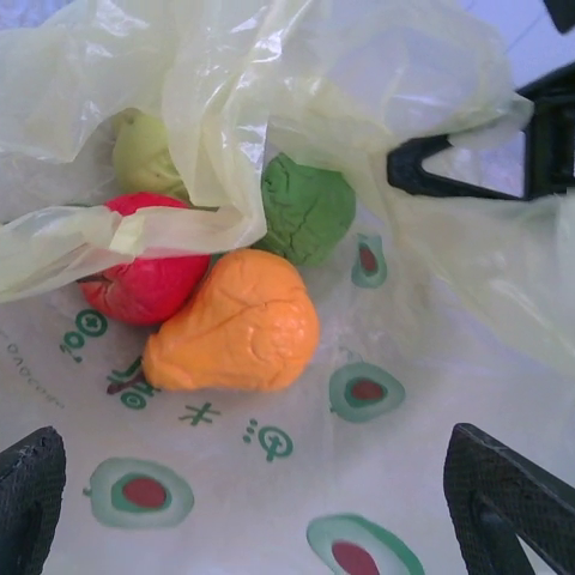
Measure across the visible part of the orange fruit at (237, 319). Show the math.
True size ≈ 7.1 cm
Opposite edges: (169, 319), (318, 319)
Size in the image = 318 - 169 = 149 px
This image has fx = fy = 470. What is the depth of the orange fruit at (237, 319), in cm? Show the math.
Distance = focal length × true size / size in the image = 470 × 7.1 / 149 = 22.4 cm
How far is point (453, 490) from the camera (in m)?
0.092
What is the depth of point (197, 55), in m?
0.151
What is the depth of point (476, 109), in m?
0.189
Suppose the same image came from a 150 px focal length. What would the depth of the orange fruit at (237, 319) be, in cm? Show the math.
Distance = focal length × true size / size in the image = 150 × 7.1 / 149 = 7.1 cm
